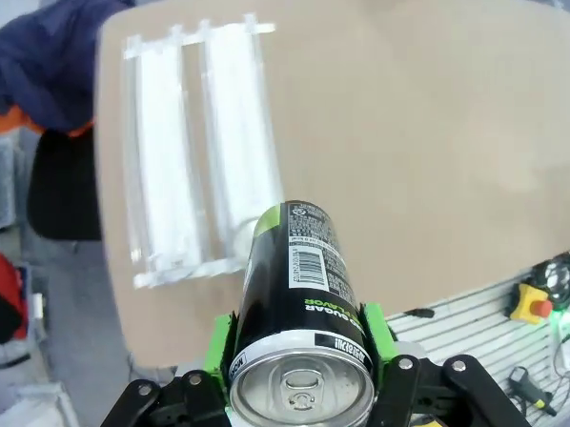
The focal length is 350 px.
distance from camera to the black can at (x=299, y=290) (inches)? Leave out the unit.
4.9

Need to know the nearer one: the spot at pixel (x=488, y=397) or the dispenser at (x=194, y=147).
spot at pixel (x=488, y=397)

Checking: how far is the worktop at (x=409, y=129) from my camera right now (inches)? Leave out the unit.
20.4

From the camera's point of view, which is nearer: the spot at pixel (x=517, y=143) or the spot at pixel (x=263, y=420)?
spot at pixel (x=263, y=420)

